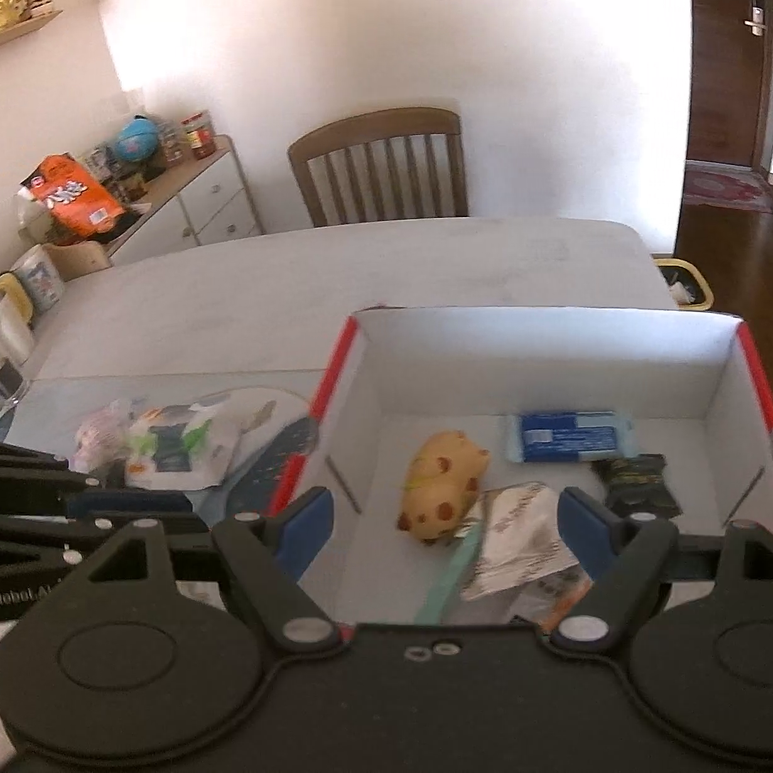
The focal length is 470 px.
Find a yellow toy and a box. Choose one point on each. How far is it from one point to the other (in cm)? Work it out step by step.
Yellow toy: at (449, 465), depth ≈ 30.2 cm
Box: at (410, 374), depth ≈ 36.0 cm
Gap across the image ≈ 6.7 cm
Depth gap = 36.0 - 30.2 = 5.8 cm
Distance = sqrt(gap across the image^2 + depth gap^2) = sqrt(6.7^2 + 5.8^2) = 8.9 cm
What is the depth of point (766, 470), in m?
0.22
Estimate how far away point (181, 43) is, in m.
0.91
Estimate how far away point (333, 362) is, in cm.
30.1
